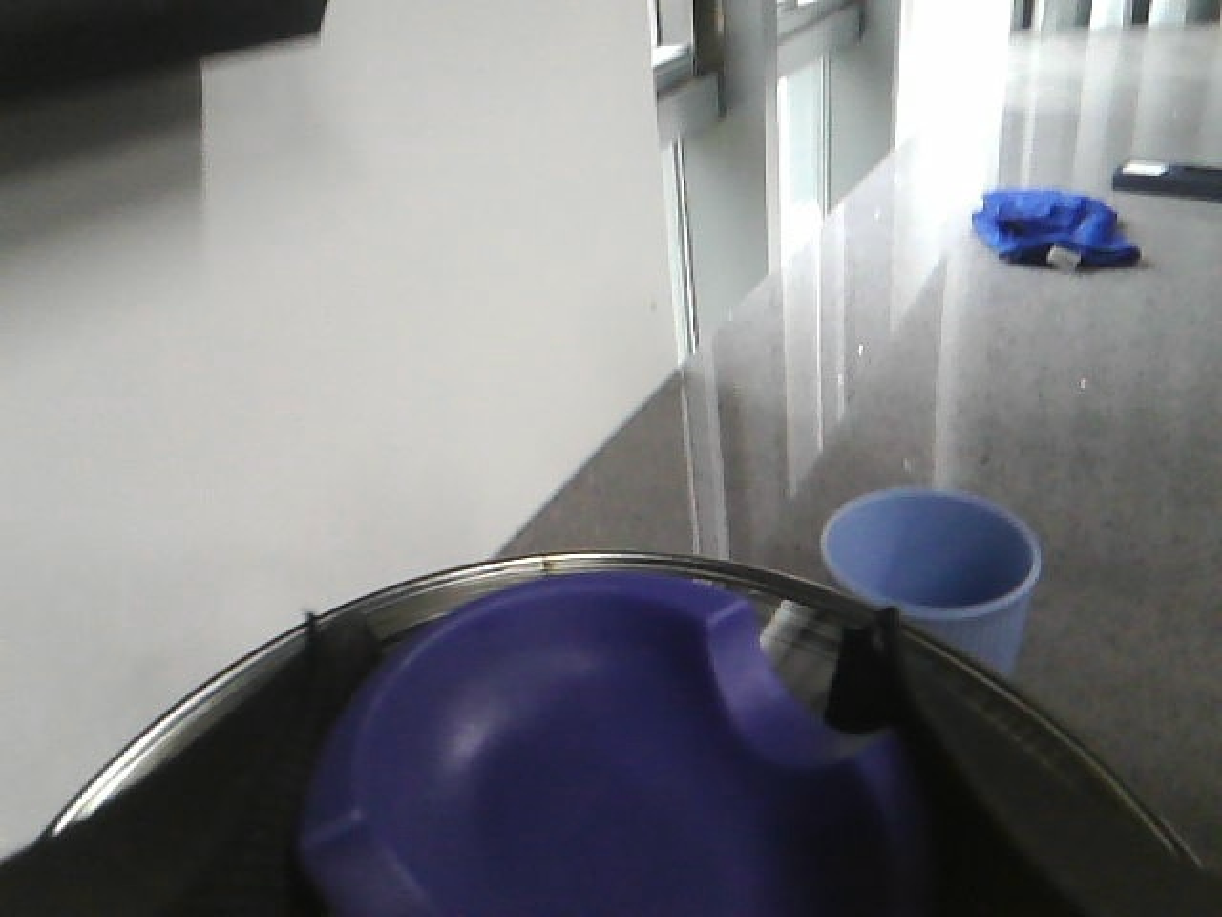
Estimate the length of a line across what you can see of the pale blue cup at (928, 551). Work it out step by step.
Actual span ≈ 8.3 cm
Edge pixels: (842, 506), (1028, 604)
Span in the image = sqrt((1028 - 842)^2 + (604 - 506)^2) = 210 px
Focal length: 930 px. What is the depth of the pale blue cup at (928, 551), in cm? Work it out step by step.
Distance = focal length * actual span / span in the image = 930 * 8.3 / 210 = 36.8 cm
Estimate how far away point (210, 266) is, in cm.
36.8
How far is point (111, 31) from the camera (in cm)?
25.5
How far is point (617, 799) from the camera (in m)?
0.087
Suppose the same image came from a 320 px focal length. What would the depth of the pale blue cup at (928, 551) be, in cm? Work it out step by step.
Distance = focal length * actual span / span in the image = 320 * 8.3 / 210 = 12.6 cm
